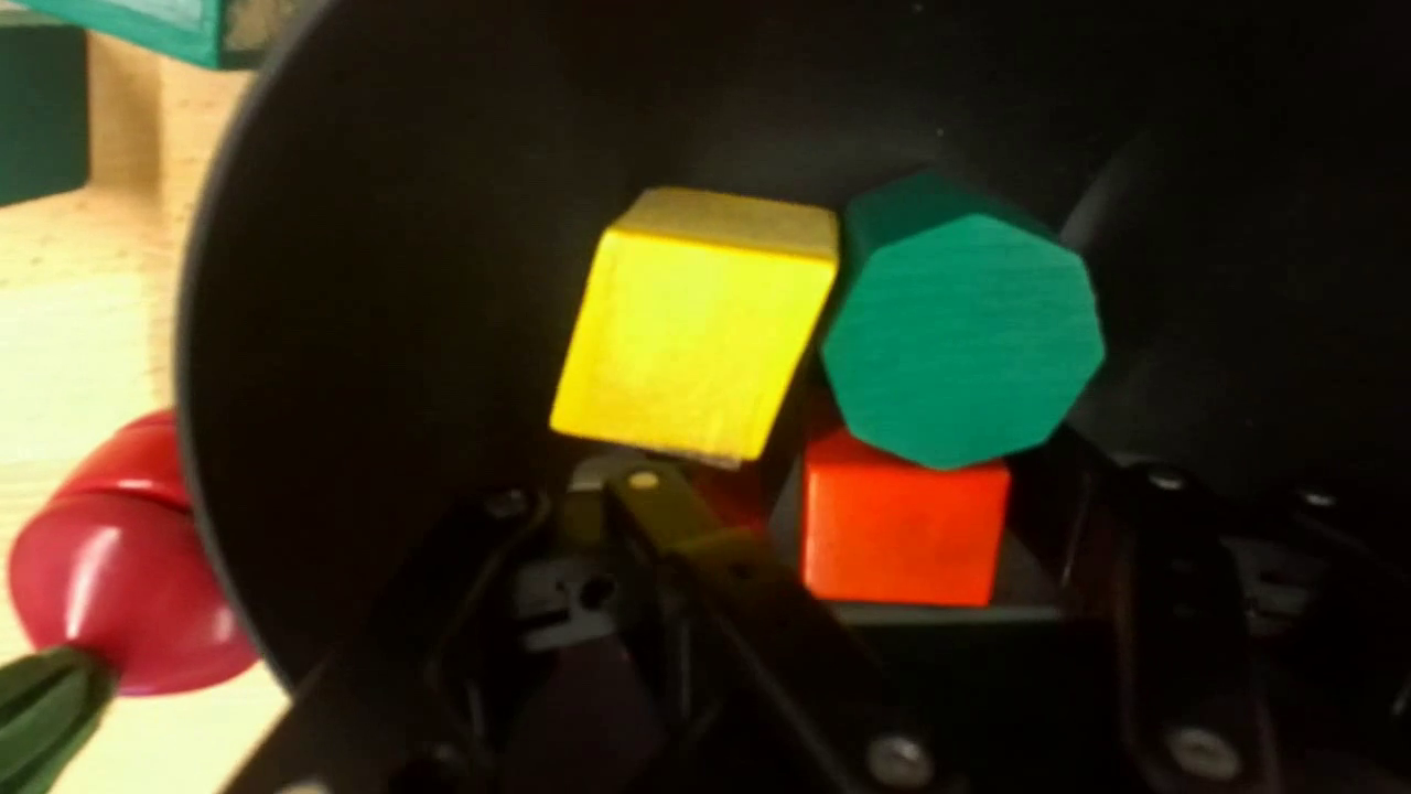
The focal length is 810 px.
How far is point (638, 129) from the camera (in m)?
0.133
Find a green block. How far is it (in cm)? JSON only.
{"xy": [962, 343], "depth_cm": 11.9}
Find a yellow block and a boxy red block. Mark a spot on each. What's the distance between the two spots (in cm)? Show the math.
Yellow block: pixel (712, 274), depth: about 11.7 cm
Boxy red block: pixel (904, 519), depth: about 13.6 cm
Gap across the image: about 5.0 cm
Depth gap = 13.6 - 11.7 = 1.9 cm
Straight-line distance = sqrt(gap across the image^2 + depth gap^2) = sqrt(5.0^2 + 1.9^2) = 5.3 cm
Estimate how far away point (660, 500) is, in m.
0.118
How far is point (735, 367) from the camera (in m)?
0.124
